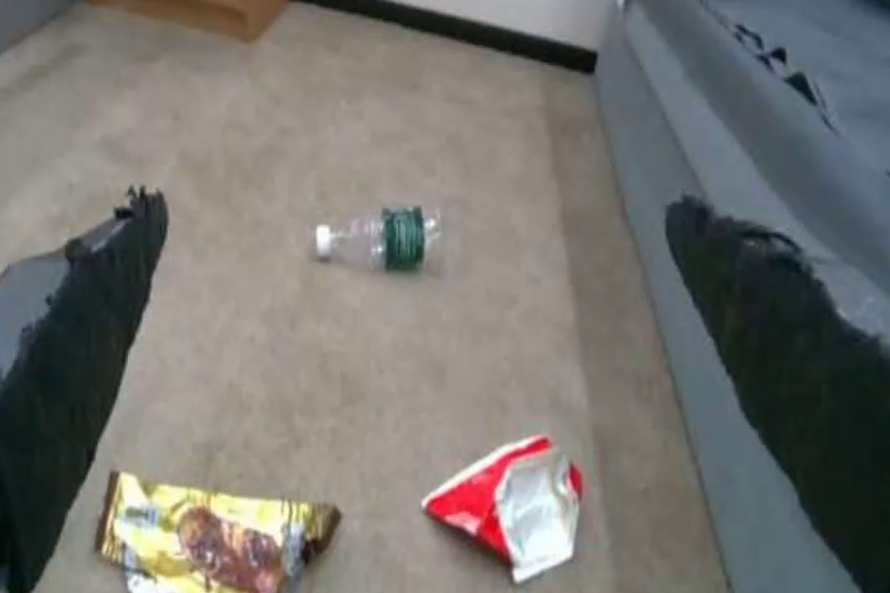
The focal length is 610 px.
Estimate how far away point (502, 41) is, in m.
1.609
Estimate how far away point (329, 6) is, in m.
1.654
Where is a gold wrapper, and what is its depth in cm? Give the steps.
Position in the image: (190, 544)
Opposite edges: (98, 530), (305, 563)
Span in pixels = sqrt((305 - 98)^2 + (563 - 530)^2) = 210 px
Physical span ≈ 17.4 cm
Depth = focal length * physical span / span in pixels = 610 * 17.4 / 210 = 50.5 cm
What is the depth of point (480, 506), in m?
0.569
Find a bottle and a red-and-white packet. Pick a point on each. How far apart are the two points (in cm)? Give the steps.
Bottle: at (398, 238), depth ≈ 82.7 cm
Red-and-white packet: at (516, 501), depth ≈ 56.2 cm
Gap across the image ≈ 20.0 cm
Depth gap = 82.7 - 56.2 = 26.5 cm
Distance = sqrt(gap across the image^2 + depth gap^2) = sqrt(20.0^2 + 26.5^2) = 33.2 cm
